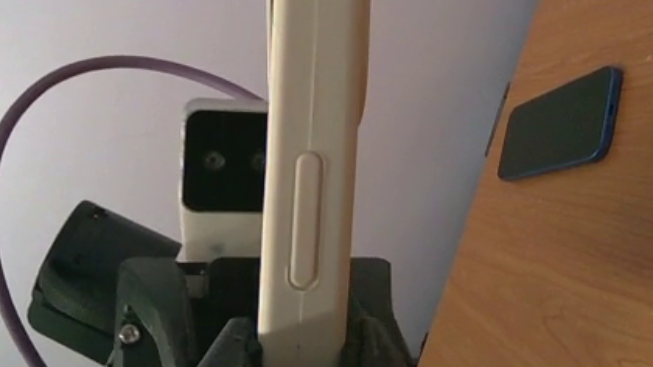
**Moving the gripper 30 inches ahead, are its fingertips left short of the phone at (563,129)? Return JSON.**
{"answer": false}

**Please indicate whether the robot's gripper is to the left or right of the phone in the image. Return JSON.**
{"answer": "left"}

